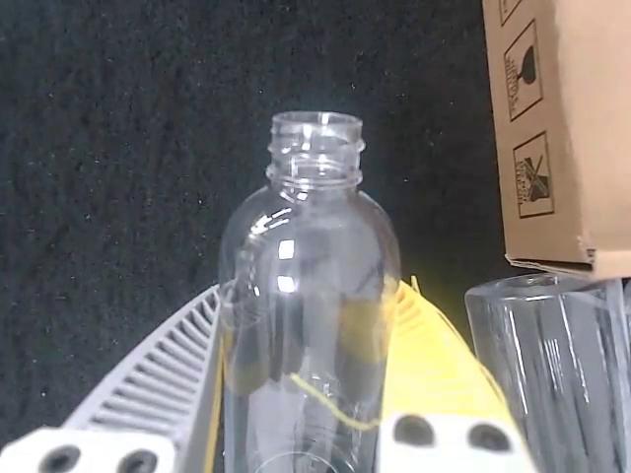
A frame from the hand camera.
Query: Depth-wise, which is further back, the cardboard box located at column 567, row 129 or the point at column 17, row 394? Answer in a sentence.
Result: When the cardboard box located at column 567, row 129 and the point at column 17, row 394 are compared by camera distance, the farther is the point at column 17, row 394.
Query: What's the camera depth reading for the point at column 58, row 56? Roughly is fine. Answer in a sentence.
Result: Looking through the camera, the point at column 58, row 56 is about 0.18 m away.
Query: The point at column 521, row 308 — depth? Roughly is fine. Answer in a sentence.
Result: The distance between the lens and the point at column 521, row 308 is 0.16 m.
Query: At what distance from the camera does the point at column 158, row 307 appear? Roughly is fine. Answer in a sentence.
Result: From the look of it, the point at column 158, row 307 is 0.17 m from the camera.
